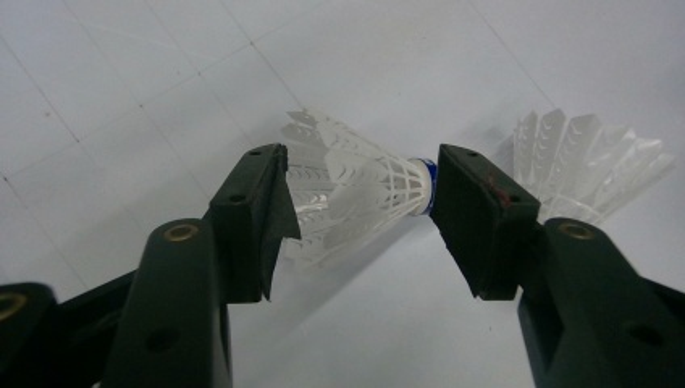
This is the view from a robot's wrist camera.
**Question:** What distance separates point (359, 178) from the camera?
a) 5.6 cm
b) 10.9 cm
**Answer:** b

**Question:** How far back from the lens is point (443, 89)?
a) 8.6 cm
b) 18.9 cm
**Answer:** b

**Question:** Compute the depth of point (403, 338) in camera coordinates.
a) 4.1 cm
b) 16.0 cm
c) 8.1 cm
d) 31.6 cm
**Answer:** b

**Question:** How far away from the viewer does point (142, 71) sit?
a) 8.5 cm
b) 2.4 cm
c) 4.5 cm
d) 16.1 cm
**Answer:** d

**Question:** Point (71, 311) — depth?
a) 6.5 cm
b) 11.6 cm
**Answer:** a

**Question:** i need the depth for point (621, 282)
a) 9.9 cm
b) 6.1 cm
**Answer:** b

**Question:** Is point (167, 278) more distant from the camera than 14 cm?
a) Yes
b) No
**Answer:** b

